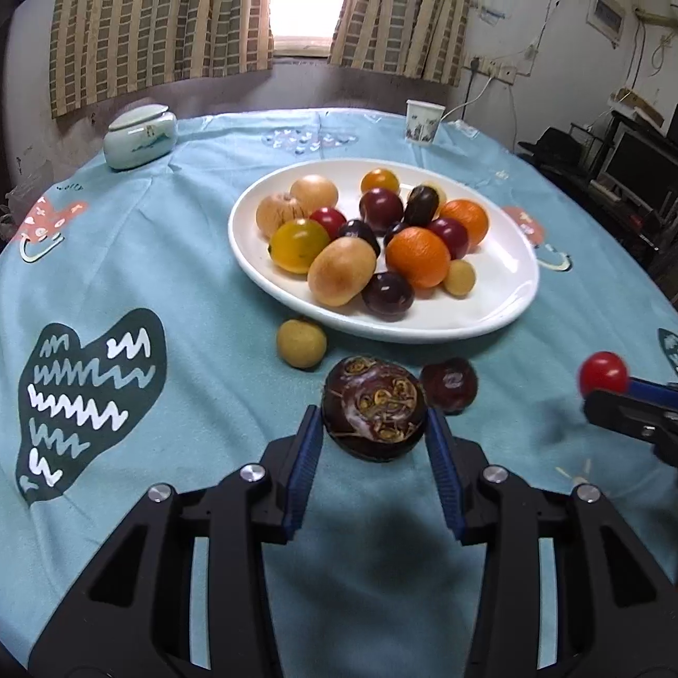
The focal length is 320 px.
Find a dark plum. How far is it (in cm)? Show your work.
Position in the image: (449, 385)
Opposite edges: (444, 361), (458, 414)
Apparent size = sqrt((458 - 444)^2 + (414 - 361)^2) = 55 px
Actual size ≈ 3.1 cm
Distance = focal length * actual size / apparent size = 320 * 3.1 / 55 = 18.0 cm
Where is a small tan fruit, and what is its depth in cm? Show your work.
Position in the image: (300, 343)
Opposite edges: (275, 338), (326, 351)
Apparent size = sqrt((326 - 275)^2 + (351 - 338)^2) = 53 px
Actual size ≈ 3.0 cm
Distance = focal length * actual size / apparent size = 320 * 3.0 / 53 = 18.1 cm
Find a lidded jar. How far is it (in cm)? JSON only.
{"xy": [140, 136], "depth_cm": 31.9}
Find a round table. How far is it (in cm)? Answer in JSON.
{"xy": [174, 271], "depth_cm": 21.6}
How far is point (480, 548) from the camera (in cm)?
12.3
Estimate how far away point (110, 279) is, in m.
0.20
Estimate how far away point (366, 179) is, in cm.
29.2
